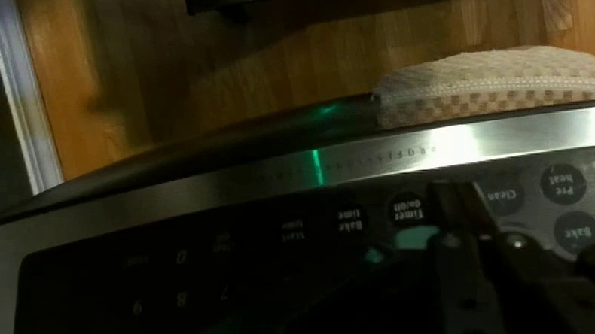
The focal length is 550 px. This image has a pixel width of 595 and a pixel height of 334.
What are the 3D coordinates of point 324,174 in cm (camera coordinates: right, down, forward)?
(1.3, 0.4, 25.2)

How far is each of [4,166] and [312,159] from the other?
100.0 centimetres

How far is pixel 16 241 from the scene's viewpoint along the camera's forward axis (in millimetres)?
276

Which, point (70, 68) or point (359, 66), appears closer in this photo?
point (359, 66)

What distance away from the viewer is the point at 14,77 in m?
1.156

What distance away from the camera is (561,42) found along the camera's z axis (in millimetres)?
1026

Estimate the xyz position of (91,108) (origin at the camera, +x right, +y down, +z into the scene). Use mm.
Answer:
(-428, -123, 1204)

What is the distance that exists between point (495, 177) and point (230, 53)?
961mm

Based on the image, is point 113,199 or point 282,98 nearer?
point 113,199

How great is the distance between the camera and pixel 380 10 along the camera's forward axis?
3.526 feet

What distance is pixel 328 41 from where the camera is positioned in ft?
3.613

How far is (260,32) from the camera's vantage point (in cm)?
112.1

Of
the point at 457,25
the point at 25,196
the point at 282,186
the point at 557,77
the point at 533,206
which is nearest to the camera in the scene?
the point at 533,206

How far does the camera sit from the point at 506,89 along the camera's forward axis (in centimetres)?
36.8

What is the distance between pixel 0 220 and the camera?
283mm

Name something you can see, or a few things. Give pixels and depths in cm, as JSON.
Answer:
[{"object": "Clean button", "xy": [501, 197], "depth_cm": 22.9}, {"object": "towel", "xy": [494, 86], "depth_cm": 37.0}]

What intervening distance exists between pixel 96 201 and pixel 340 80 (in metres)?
0.874

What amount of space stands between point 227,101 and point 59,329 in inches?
36.42
